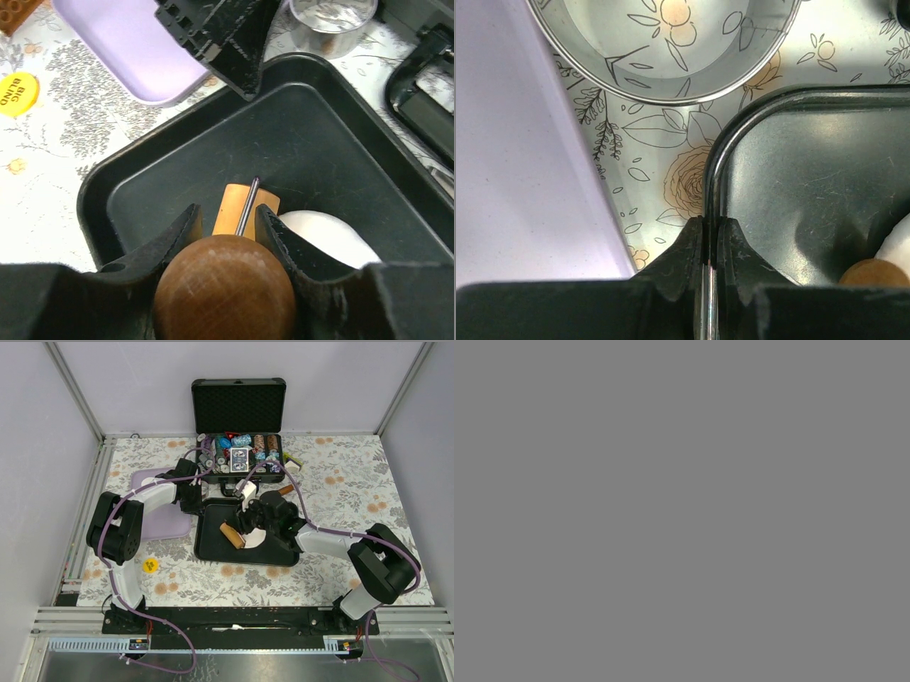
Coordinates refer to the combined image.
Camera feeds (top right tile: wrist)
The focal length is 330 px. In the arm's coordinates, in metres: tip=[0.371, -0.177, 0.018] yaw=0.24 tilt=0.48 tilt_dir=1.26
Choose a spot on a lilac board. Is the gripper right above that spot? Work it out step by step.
Lilac board: at (472, 151)
Where the gripper would land: (709, 216)
Error right in the picture ≈ -0.089 m
Error up in the picture ≈ 0.041 m
Picture right, in the arm's axes = (cos(yaw), sin(yaw)) = (cos(0.24), sin(0.24)) = (0.971, 0.238)
Picture up, in the arm's axes = (-sin(yaw), cos(yaw)) = (-0.238, 0.971)
Move = error right · picture right + error up · picture up = -0.089 · (0.971, 0.238) + 0.041 · (-0.238, 0.971) = (-0.096, 0.019) m
Target = tip + move = (0.371, -0.177) + (-0.096, 0.019) = (0.275, -0.158) m
Length of the move = √((-0.096)² + 0.019²) = 0.098 m
Lined up (within 0.02 m)? 0.098 ≥ 0.02, so no
